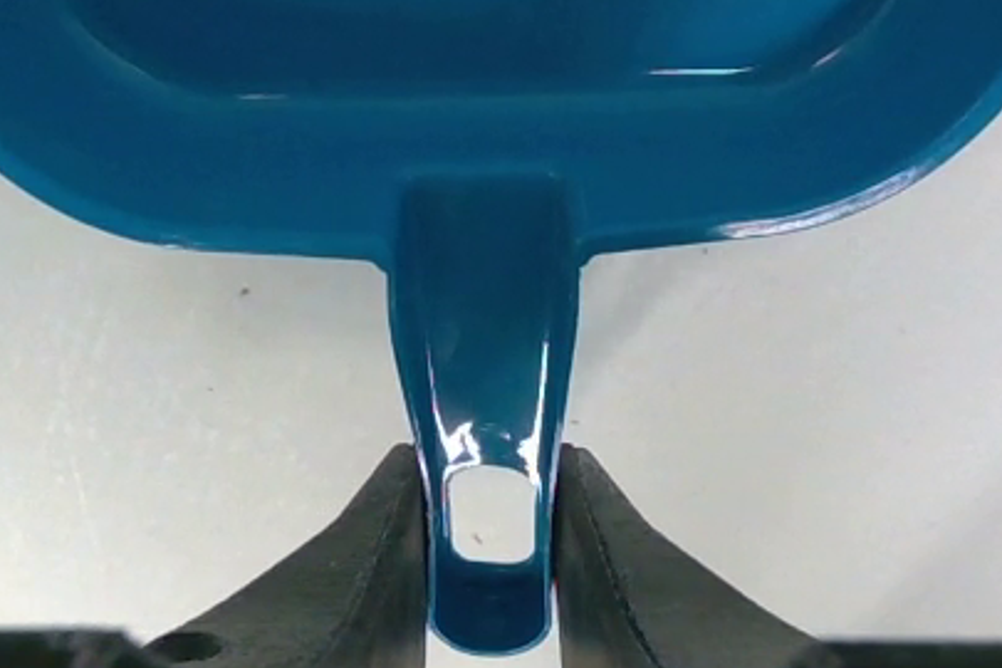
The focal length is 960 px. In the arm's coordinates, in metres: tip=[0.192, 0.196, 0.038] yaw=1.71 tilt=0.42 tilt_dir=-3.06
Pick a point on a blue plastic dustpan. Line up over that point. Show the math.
Blue plastic dustpan: at (476, 25)
Spot straight below the gripper: (482, 451)
Gap right in the picture: about 0.000 m
Gap up in the picture: about 0.066 m
Picture right, in the arm's axes = (cos(yaw), sin(yaw)) = (cos(1.71), sin(1.71)) = (-0.139, 0.990)
Picture up, in the arm's axes = (-sin(yaw), cos(yaw)) = (-0.990, -0.139)
Move = gap right * picture right + gap up * picture up = 0.000 * (-0.139, 0.990) + 0.066 * (-0.990, -0.139) = (-0.065, -0.009) m
Goal = tip + move = (0.192, 0.196) + (-0.065, -0.009) = (0.127, 0.187) m
Distance to move = sqrt((-0.065)^2 + (-0.009)^2) = 0.066 m
Lined up before moving (within 0.02 m)? 0.066 >= 0.02, so no
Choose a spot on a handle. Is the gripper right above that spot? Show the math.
Handle: at (486, 253)
Spot straight below the gripper: (482, 451)
Gap right in the picture: about 0.001 m
Gap up in the picture: about 0.043 m
Picture right, in the arm's axes = (cos(yaw), sin(yaw)) = (cos(1.71), sin(1.71)) = (-0.139, 0.990)
Picture up, in the arm's axes = (-sin(yaw), cos(yaw)) = (-0.990, -0.139)
Move = gap right * picture right + gap up * picture up = 0.001 * (-0.139, 0.990) + 0.043 * (-0.990, -0.139) = (-0.043, -0.005) m
Goal = tip + move = (0.192, 0.196) + (-0.043, -0.005) = (0.149, 0.191) m
Distance to move = sqrt((-0.043)^2 + (-0.005)^2) = 0.043 m
Lined up (within 0.02 m)? 0.043 >= 0.02, so no
